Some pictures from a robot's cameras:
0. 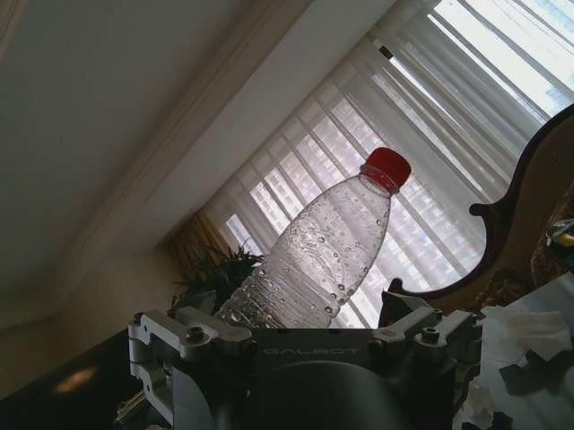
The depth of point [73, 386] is 2.1 m.
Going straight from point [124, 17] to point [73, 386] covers 2.1 m.
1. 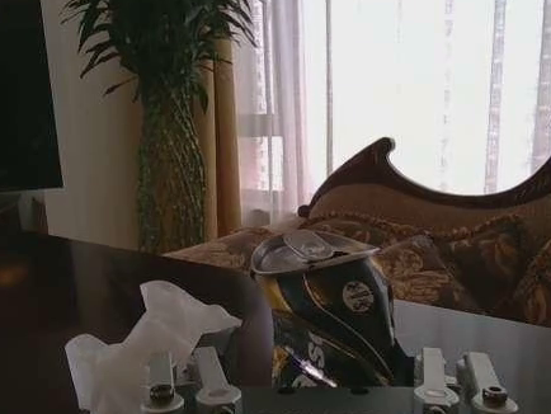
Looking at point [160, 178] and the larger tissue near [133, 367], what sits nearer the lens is the larger tissue near [133, 367].
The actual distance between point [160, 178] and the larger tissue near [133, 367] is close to 2.0 m.
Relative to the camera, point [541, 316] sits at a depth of 1.1 m.
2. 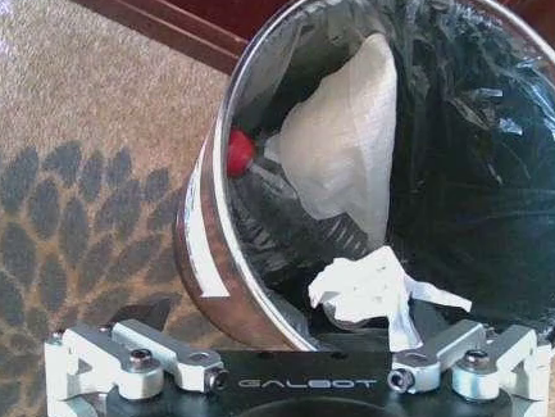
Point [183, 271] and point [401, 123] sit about 0.2 m from each other.
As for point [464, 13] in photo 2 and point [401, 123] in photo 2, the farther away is point [401, 123] in photo 2.
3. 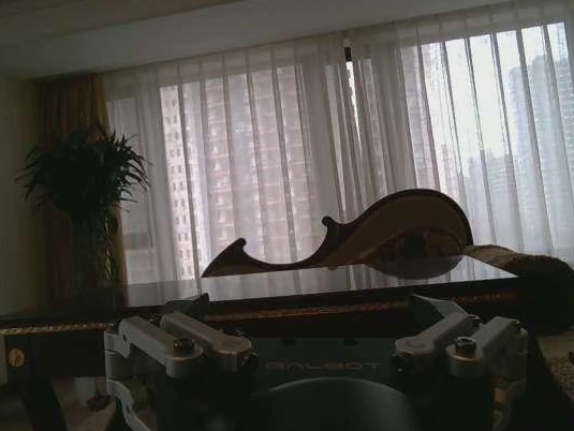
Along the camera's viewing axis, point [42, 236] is 3.2 m out.
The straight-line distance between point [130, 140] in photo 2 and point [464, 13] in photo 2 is 0.3 m.
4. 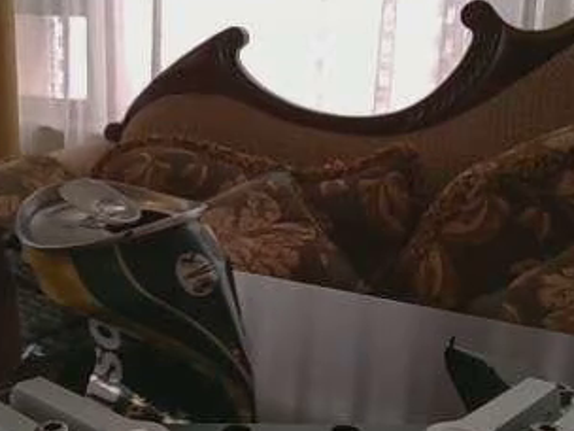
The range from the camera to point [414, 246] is 1.3 m.
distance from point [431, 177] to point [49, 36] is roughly 1.7 m
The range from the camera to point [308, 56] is 2.2 m.
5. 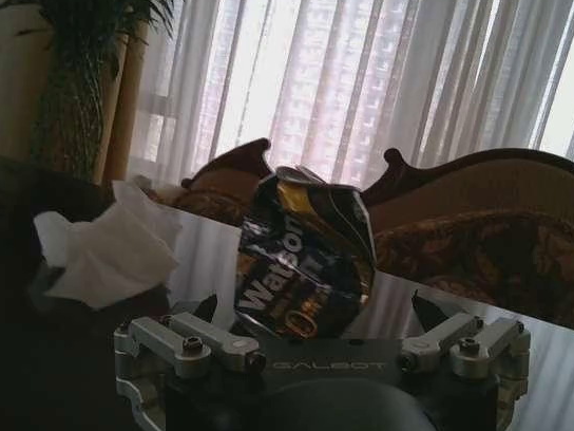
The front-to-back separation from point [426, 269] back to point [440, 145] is 0.8 m.
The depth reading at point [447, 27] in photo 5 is 2.0 m.
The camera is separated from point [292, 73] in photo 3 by 3.1 m.
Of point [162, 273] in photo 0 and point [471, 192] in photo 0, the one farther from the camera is point [162, 273] in photo 0.
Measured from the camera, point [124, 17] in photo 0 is 1.5 m away.
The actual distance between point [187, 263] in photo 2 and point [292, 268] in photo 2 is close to 0.1 m.
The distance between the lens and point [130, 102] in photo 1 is 2.8 m.
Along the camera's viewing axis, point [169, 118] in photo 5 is 2.5 m out.
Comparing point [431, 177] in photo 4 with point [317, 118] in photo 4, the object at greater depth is point [317, 118] in photo 4.
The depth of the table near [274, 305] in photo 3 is 0.9 m.
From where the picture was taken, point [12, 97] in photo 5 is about 2.4 m away.
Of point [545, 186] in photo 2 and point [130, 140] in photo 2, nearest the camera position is point [545, 186] in photo 2.
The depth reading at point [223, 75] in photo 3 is 3.2 m.
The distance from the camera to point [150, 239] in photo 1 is 2.2 m.
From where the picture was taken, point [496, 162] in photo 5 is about 1.4 m away.
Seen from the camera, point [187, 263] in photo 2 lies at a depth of 0.4 m.
